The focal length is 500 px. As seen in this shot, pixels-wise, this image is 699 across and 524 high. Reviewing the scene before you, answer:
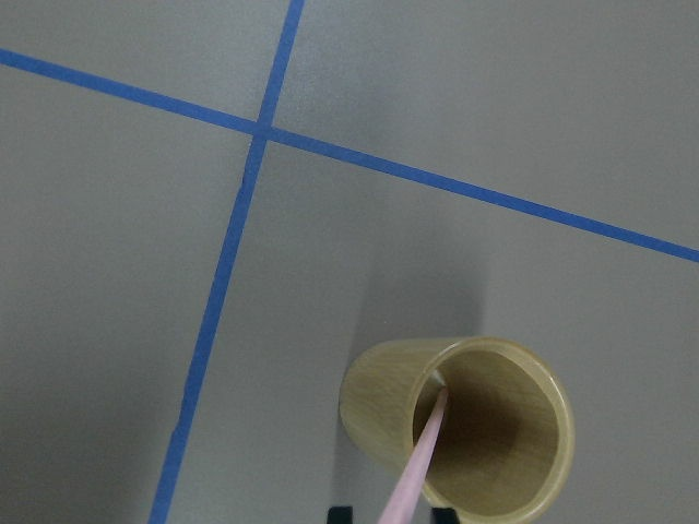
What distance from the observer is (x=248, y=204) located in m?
0.343

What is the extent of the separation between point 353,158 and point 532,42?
0.187 m

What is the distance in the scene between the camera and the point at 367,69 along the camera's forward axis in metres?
0.378

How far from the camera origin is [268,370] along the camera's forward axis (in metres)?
0.329

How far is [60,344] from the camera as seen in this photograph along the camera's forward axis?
0.306 metres

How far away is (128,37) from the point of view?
343 mm

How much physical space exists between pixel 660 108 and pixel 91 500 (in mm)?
515

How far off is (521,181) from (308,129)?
0.168 meters

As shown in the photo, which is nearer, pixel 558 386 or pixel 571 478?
pixel 558 386

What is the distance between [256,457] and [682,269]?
0.361 meters

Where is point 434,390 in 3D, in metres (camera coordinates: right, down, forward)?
(0.056, 0.088, 0.342)

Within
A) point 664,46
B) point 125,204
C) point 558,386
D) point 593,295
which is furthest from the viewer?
point 664,46

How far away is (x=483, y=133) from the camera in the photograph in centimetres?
39.0

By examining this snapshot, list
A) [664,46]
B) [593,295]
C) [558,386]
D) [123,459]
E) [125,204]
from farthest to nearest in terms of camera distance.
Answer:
1. [664,46]
2. [593,295]
3. [125,204]
4. [123,459]
5. [558,386]

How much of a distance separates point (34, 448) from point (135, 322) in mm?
90

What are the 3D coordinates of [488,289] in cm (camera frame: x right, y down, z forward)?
(10.1, 2.2, 37.1)

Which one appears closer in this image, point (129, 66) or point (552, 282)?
point (129, 66)

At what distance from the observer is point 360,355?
0.338m

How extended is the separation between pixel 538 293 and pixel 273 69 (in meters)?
0.255

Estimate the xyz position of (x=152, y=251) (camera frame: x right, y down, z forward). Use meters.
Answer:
(-0.128, -0.006, 0.325)

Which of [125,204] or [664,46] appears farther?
[664,46]

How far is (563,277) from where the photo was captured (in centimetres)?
38.5

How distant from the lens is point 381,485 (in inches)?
13.10
